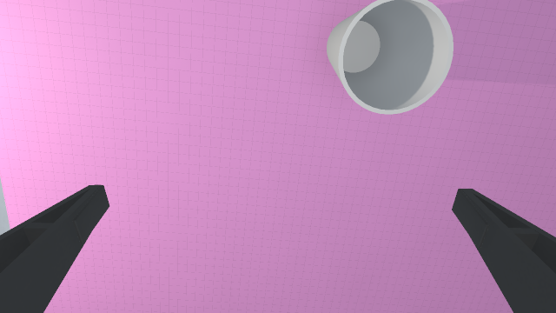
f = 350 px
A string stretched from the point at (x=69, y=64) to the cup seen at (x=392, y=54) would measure 11in.
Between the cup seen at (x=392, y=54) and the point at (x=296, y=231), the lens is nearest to the cup seen at (x=392, y=54).
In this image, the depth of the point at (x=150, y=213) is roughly 15in.
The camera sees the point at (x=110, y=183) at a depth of 14in.
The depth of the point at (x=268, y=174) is 14in.
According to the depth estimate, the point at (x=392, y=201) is 15in from the camera.
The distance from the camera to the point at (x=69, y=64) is 13in.
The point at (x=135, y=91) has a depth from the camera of 13in.
